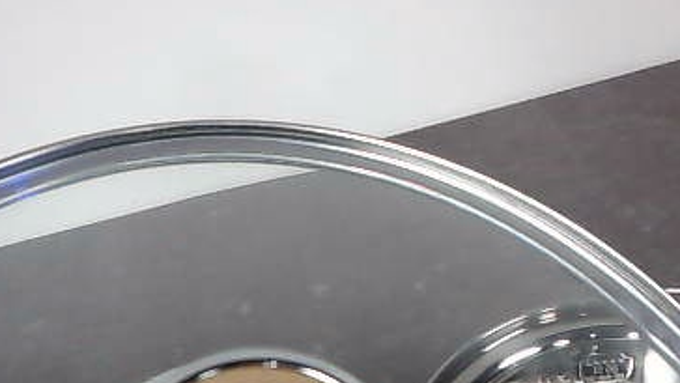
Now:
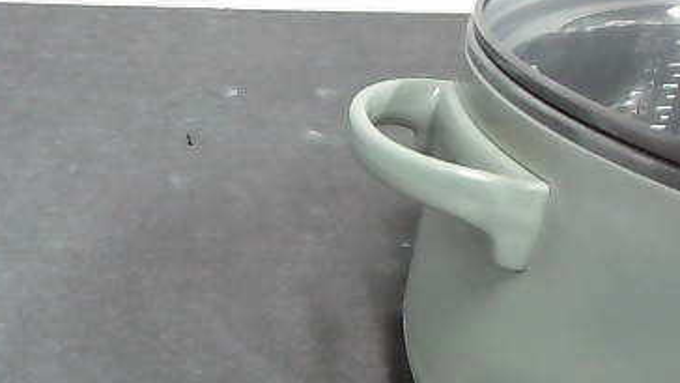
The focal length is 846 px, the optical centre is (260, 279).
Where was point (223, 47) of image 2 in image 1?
[237, 256]
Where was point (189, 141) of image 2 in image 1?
out of view
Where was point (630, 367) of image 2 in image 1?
out of view
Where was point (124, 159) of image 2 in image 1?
out of view
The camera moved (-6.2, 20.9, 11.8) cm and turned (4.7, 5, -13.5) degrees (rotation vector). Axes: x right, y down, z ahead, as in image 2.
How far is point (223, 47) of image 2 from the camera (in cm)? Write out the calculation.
In image 1: (237, 256)
Lens distortion: small
Without the rotation = (237, 256) rotated by (-4.7, -5, 13.5) degrees = (161, 311)
Shift in y = 311 - 47 = 264 px
Pixels from centre = 311 - 279 = 32 px
Depth = (focal length * move down - pixels from centre * move ahead) / shift = (846 * 20.9 - 32 * 11.8) / 264 = (17681.4 - 377.6) / 264 = 17303.8 / 264 = 65.5 cm
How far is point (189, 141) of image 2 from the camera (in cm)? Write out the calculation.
In image 1: out of view, so can't triangulate
Depth by eye ~ 51.0 cm
